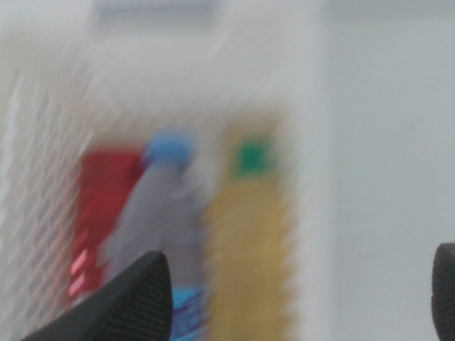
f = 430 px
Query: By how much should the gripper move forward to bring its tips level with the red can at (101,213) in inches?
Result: ~7.4 inches
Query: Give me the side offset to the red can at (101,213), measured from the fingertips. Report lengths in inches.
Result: 5.5 inches left
